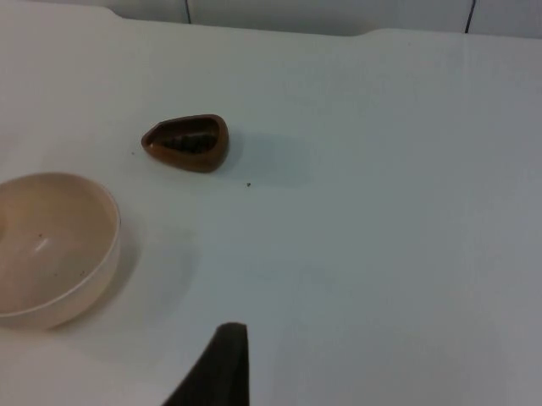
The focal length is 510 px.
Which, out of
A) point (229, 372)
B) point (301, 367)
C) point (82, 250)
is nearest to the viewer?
point (229, 372)

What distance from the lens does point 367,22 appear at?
72.8cm

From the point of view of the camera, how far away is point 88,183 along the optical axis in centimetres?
45.7

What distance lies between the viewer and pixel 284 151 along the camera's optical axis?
56.9 cm

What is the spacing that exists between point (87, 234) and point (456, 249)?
0.34 m

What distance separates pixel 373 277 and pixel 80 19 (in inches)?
23.96

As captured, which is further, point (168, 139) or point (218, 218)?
point (168, 139)

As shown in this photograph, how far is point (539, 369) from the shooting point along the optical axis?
0.39 m

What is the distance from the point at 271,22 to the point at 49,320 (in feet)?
1.79

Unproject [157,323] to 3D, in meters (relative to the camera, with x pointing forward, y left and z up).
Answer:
(0.434, 0.094, -0.089)

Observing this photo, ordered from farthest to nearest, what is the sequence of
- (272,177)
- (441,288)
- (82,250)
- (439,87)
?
(439,87) → (272,177) → (82,250) → (441,288)

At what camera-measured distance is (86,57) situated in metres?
0.71

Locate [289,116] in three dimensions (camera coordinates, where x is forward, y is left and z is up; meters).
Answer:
(0.609, -0.023, 0.120)

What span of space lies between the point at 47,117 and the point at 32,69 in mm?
115

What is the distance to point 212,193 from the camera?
0.53m

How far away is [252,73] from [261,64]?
0.072 ft

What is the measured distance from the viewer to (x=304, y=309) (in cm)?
43.4

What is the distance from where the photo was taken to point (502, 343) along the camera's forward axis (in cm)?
40.5

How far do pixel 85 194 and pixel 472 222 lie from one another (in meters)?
0.36

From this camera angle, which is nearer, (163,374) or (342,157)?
(163,374)

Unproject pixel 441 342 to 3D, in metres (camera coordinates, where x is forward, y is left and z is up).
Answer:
(0.409, -0.135, -0.098)

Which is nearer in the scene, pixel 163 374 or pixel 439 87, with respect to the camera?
pixel 163 374

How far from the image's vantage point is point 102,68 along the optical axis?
0.69m
